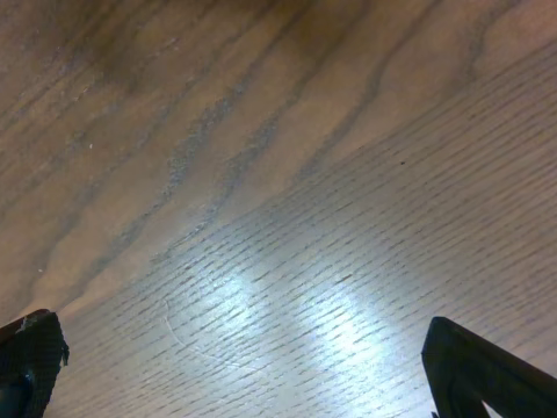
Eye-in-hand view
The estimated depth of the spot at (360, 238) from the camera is 17 centimetres.
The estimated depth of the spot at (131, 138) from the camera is 15 centimetres.
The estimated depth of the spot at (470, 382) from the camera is 8 centimetres.
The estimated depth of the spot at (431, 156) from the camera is 16 centimetres.
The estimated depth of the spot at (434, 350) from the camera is 9 centimetres.
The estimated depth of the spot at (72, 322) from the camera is 18 centimetres.
